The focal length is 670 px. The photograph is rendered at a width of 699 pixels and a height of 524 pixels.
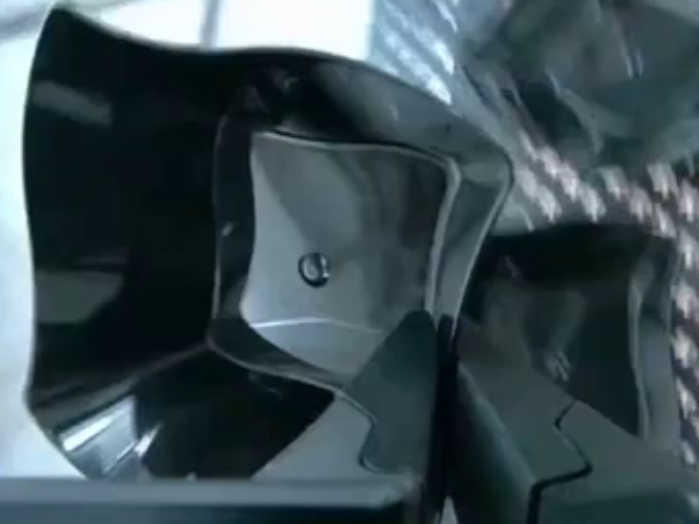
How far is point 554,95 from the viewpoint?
0.716 ft

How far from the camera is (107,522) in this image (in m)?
0.036

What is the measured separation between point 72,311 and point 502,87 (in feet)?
0.525

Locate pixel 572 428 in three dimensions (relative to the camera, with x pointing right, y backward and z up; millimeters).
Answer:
(23, -68, -17)

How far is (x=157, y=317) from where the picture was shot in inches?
5.77

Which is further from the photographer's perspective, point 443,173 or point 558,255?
point 558,255

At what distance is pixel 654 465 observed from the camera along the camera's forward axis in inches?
2.40

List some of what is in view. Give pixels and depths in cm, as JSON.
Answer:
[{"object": "glossy black mini plate", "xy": [317, 249], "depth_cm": 13.7}]

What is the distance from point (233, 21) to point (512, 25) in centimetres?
177.8

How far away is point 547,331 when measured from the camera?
0.699 ft

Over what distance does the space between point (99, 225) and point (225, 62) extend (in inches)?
1.65

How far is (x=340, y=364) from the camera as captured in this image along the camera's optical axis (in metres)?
0.134

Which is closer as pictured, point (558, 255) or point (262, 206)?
point (262, 206)

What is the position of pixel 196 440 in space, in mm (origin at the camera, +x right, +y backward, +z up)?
(-31, -138, -36)

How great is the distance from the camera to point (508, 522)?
0.228 feet

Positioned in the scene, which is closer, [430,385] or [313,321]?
[430,385]

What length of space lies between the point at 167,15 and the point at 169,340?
2.157 m

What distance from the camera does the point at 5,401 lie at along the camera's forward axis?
224.1 centimetres
